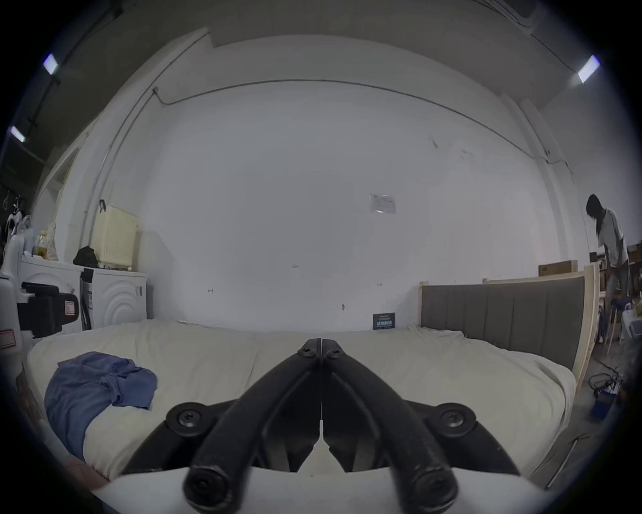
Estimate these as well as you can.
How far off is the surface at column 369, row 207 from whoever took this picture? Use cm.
~142 centimetres

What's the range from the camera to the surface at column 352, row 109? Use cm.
~158 centimetres

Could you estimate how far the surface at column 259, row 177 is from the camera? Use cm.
~141 centimetres

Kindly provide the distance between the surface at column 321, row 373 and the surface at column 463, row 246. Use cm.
~190 centimetres

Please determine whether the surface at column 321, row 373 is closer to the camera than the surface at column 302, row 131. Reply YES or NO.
YES

